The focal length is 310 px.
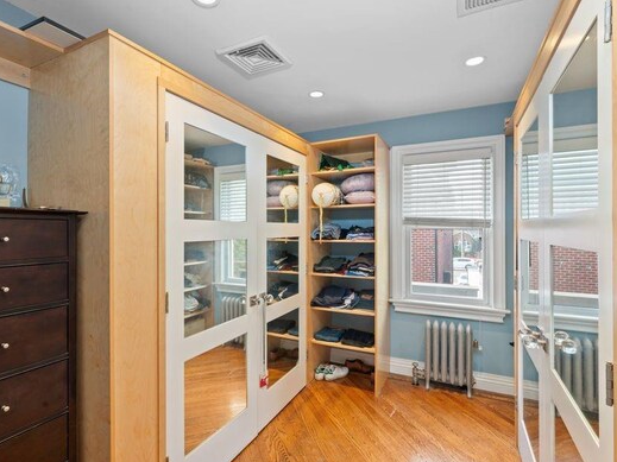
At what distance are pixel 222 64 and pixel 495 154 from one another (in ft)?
7.87

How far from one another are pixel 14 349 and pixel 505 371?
3.36 m

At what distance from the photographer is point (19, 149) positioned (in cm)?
143

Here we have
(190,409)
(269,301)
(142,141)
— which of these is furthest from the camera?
(269,301)

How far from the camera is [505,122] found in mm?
2438

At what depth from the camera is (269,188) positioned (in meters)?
2.40

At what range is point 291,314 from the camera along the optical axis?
2697mm

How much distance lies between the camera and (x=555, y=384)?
4.11 feet

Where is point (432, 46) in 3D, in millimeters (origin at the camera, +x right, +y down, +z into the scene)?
(749, -1123, 1934)

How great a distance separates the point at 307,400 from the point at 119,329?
1.92m

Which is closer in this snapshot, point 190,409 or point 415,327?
point 190,409

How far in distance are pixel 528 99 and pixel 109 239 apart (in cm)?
211

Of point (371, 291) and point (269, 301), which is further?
point (371, 291)

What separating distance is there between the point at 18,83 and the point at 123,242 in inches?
37.0

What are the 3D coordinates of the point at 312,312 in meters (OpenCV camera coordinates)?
(0.03, 0.79, 2.98)

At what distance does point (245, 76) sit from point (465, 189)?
2.17m

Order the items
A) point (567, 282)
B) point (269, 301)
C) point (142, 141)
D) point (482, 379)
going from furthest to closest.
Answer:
point (482, 379) → point (269, 301) → point (142, 141) → point (567, 282)

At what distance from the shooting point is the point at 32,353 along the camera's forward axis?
114cm

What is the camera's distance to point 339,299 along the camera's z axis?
2.95 meters

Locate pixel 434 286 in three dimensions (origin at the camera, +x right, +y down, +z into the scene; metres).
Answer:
(1.22, 0.54, 3.07)

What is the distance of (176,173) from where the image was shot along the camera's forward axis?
1562 millimetres

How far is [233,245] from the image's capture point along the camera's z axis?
199 centimetres
